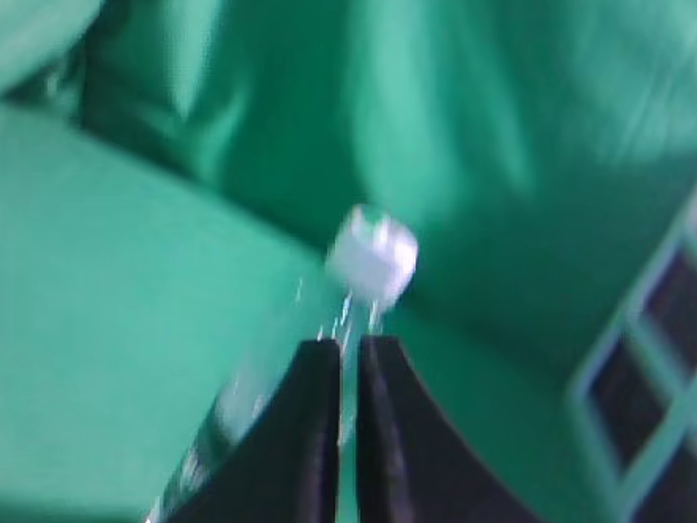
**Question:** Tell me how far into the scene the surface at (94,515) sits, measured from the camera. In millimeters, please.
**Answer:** 374

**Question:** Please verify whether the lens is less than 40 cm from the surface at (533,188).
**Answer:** No

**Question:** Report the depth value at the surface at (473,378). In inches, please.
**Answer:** 28.2

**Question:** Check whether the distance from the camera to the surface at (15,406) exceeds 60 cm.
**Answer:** No

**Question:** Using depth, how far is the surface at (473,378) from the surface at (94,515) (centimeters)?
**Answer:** 41.3

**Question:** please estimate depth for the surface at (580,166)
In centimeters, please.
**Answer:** 74.3

